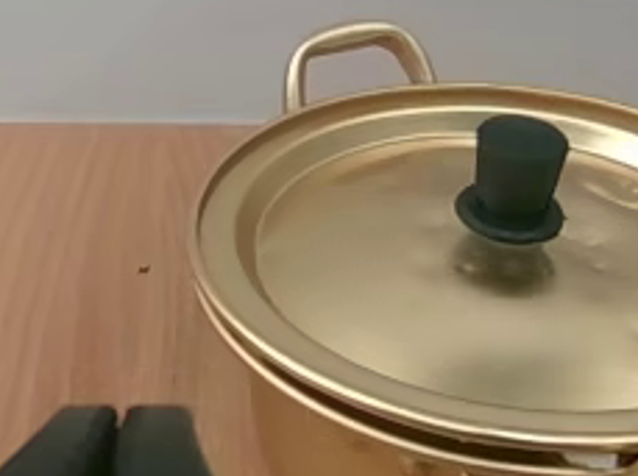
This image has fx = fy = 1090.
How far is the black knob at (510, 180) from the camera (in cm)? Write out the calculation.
True size ≈ 3.3 cm
Endpoints: (508, 244), (513, 116)
Size in pixels = √((513 - 508)² + (244 - 116)²) = 128 px
Distance from the camera = focal length × true size / size in pixels = 1090 × 3.3 / 128 = 28.1 cm
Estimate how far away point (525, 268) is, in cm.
26.8
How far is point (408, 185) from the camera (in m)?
0.31
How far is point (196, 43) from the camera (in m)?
0.48
